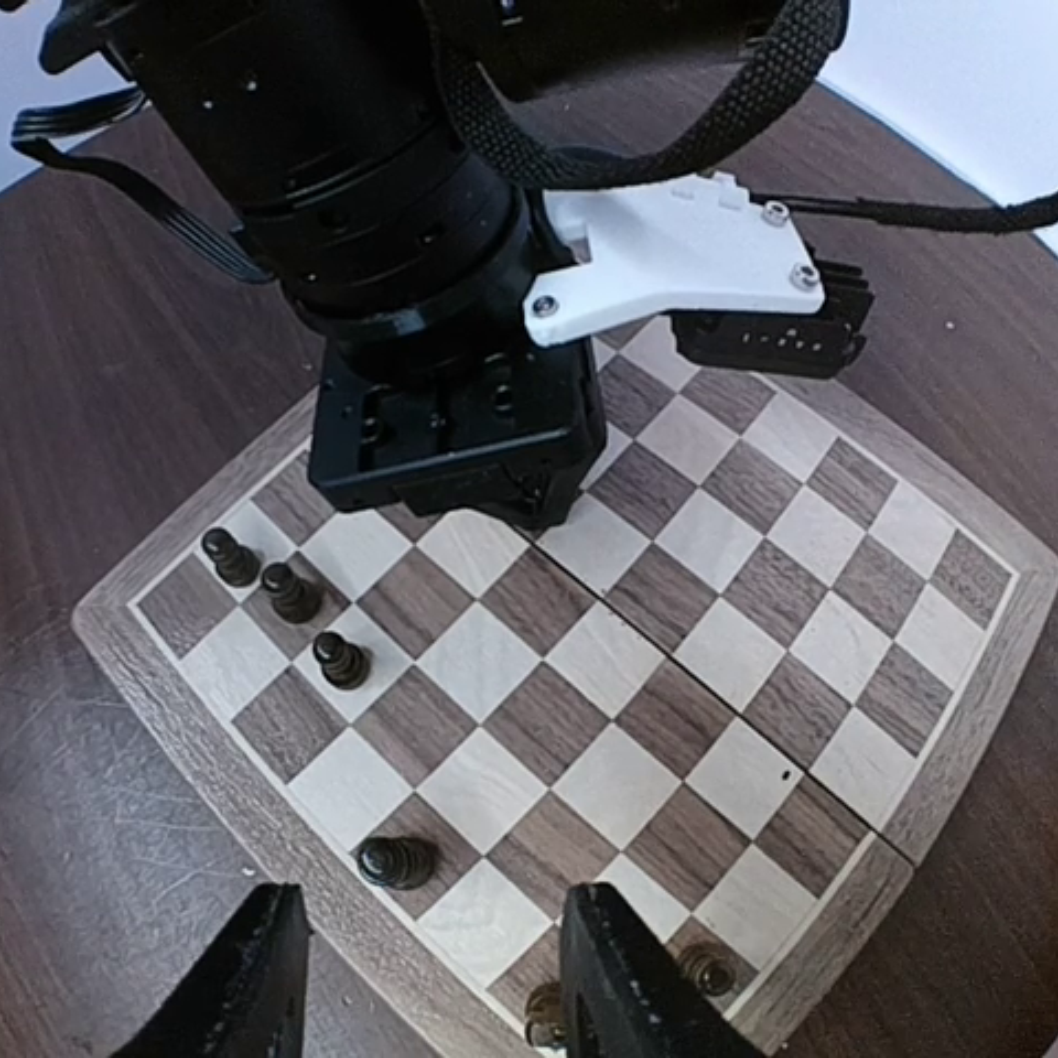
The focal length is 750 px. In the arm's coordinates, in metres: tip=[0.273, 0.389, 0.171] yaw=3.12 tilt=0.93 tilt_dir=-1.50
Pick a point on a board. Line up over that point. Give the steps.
Board: at (715, 695)
Where the gripper would land: (486, 913)
Offset right in the picture ≈ 0.078 m
Offset up in the picture ≈ 0.064 m
Picture right, in the arm's axes = (cos(yaw), sin(yaw)) = (cos(3.12), sin(3.12)) = (-1.000, 0.022)
Picture up, in the arm's axes = (-sin(yaw), cos(yaw)) = (-0.022, -1.000)
Move = offset right × picture right + offset up × picture up = 0.078 × (-1.000, 0.022) + 0.064 × (-0.022, -1.000) = (-0.079, -0.062) m
Goal = tip + move = (0.273, 0.389) + (-0.079, -0.062) = (0.194, 0.327) m
Distance to move = √((-0.079)² + (-0.062)²) = 0.100 m
Already lined up (within 0.02 m)? 0.100 ≥ 0.02, so no
